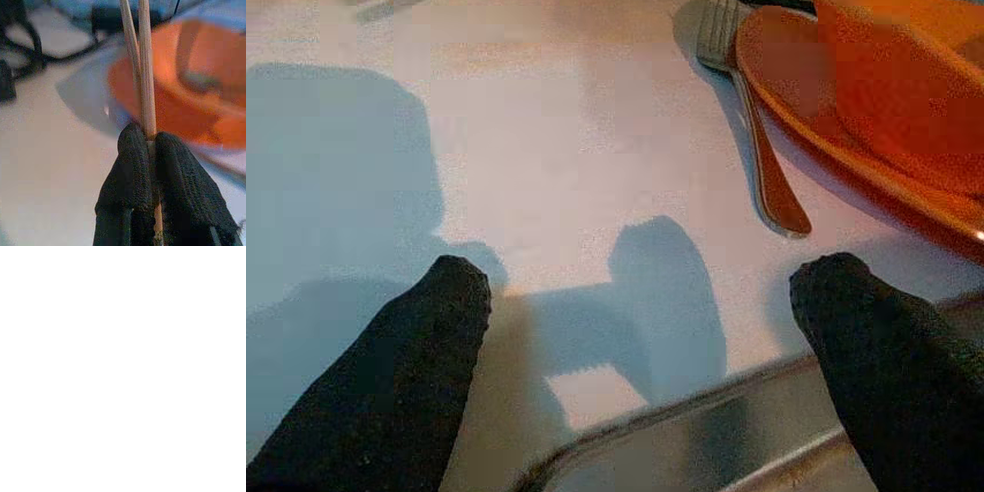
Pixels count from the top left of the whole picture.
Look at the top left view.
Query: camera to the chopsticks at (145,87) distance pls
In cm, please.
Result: About 10 cm
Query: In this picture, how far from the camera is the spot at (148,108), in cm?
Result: About 10 cm
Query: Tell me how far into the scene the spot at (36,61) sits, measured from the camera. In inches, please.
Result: About 12 in
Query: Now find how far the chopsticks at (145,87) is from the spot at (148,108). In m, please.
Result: About 0.01 m
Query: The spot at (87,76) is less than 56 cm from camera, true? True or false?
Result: True
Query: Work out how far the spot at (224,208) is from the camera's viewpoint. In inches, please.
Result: About 2 in
